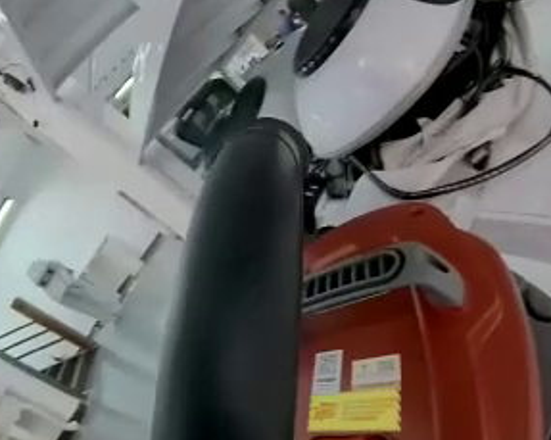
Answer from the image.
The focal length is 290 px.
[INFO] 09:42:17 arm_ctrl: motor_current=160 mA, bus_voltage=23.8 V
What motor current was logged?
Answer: The logged motor current was 160 mA.
From this vantage point, how far off is pixel [239, 72] (millimetres)? Answer in JSON.
Answer: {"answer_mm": 1386}
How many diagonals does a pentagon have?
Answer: A pentagon has five diagonals.
Can you see whether pixel [8, 131] or the dark handle tube at [227, 348] is farther from the camera? Answer in JSON.
Answer: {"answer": "pixel [8, 131]"}
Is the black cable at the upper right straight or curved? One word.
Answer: Curved
Tell me how far it is between the dark handle tube at [227, 348] and pixel [340, 243]. Report lengths in millimetres. Answer in JSON.
Answer: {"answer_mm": 202}
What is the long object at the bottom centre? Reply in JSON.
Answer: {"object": "black tube"}
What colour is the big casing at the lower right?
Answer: Orange-red
what's the real distance pixel [185, 164] to pixel [239, 72]
Report lengths in millimetres. Answer in JSON.
Answer: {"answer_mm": 507}
